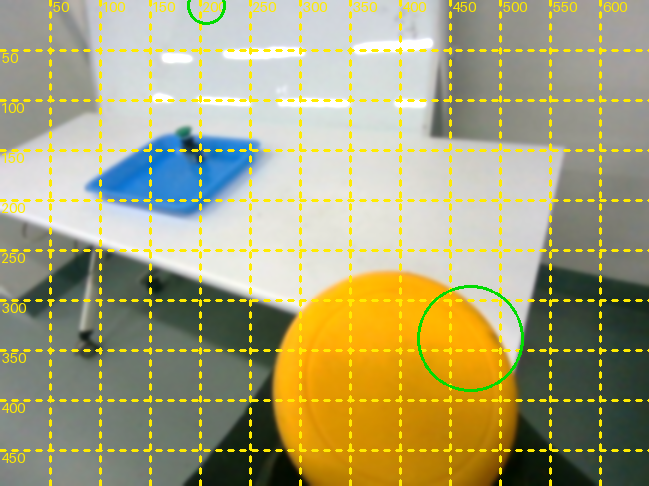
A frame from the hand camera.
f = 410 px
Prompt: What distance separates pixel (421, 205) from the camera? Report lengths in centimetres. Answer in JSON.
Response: {"answer_cm": 65.7}

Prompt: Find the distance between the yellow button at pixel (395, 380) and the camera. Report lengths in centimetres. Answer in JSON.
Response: {"answer_cm": 6.5}

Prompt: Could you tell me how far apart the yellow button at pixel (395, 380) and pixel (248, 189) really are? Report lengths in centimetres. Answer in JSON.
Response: {"answer_cm": 75.0}

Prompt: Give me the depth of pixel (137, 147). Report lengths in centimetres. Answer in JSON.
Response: {"answer_cm": 105.7}

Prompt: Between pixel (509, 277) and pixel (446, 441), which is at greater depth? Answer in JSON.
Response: {"answer": "pixel (509, 277)"}

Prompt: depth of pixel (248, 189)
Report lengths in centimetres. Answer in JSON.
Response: {"answer_cm": 78.1}

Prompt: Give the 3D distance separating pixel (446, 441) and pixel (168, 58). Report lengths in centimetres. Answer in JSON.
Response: {"answer_cm": 132.0}

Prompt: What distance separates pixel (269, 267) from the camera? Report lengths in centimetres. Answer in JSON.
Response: {"answer_cm": 60.5}

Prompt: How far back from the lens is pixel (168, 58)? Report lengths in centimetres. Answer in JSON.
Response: {"answer_cm": 113.9}

